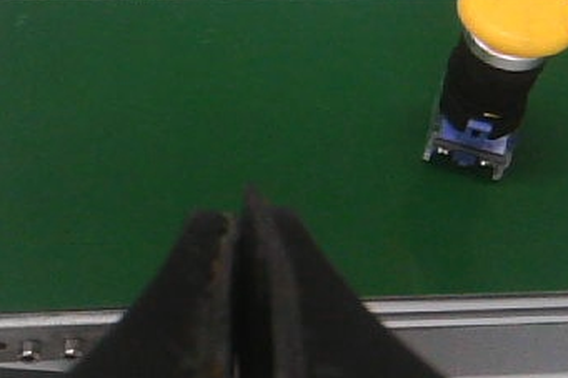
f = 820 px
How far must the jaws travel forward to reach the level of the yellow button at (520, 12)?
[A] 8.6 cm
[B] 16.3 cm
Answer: B
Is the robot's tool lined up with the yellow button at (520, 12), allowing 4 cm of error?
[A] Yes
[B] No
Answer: B
